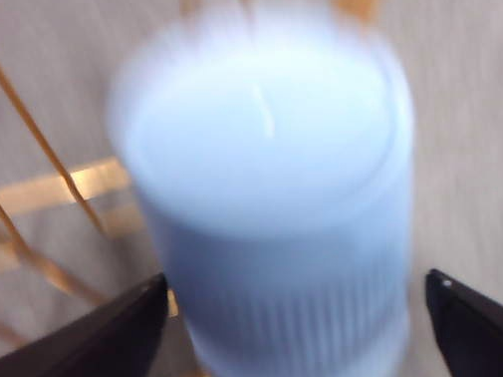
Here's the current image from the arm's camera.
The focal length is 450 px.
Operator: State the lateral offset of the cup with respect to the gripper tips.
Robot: Left: 0.2 in.
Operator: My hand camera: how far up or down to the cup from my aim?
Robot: Up: 1.5 in.
